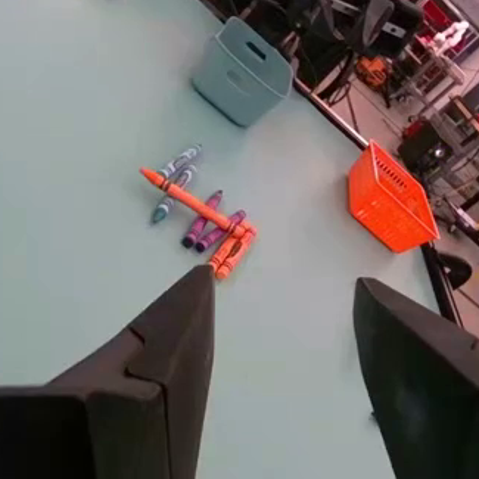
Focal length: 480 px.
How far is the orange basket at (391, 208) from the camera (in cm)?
64.1
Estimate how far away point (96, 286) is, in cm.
25.4
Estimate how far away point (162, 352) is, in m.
0.068
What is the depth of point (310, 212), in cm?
51.1
